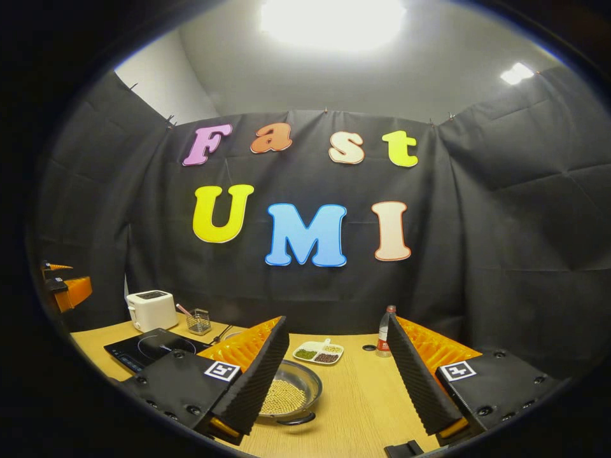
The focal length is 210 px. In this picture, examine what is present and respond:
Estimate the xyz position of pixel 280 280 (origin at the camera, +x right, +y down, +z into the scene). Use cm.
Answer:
(-11.9, 26.4, 89.9)

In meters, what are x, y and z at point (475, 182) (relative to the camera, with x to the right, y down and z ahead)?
(0.749, -0.252, 0.663)

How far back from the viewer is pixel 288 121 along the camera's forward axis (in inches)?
43.96

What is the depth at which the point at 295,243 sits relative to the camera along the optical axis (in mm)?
929

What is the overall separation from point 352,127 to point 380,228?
72.4cm

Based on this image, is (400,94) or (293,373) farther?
(400,94)

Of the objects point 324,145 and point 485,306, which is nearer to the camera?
point 485,306

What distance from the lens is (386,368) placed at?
1.528 feet

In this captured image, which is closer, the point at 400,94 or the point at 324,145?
the point at 324,145

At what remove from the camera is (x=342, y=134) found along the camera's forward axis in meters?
1.07

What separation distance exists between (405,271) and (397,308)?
19.9 cm

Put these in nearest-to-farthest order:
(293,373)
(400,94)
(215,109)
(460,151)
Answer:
(293,373), (460,151), (400,94), (215,109)

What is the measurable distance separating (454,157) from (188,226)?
1.49 meters

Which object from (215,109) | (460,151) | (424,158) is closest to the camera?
(460,151)

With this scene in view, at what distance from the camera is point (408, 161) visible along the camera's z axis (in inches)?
37.65

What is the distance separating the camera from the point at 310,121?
3.636 ft

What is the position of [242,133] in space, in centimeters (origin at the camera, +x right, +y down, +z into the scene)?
(-41.4, -66.8, 111.2)

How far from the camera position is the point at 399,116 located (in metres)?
1.13

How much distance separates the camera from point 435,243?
2.638 feet

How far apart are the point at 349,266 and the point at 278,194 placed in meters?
0.52

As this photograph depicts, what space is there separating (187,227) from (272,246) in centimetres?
50.8

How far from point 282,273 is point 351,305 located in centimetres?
34.6

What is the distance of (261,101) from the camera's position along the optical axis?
6.373 feet
